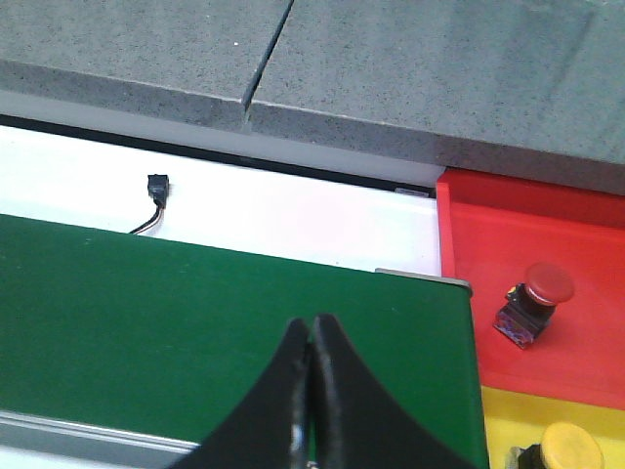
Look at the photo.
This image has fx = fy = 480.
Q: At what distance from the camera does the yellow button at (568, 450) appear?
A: 29.7 centimeters
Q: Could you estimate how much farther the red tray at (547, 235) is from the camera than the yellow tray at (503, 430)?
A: 15.0 centimeters
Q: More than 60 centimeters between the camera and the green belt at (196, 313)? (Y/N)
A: N
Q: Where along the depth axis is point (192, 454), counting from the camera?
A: 6.3 centimeters
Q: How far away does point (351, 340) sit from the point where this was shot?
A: 34.5 centimeters
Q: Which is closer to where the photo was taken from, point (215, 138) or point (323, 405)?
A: point (323, 405)
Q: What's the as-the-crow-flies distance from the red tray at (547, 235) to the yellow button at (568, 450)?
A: 27.9 centimeters
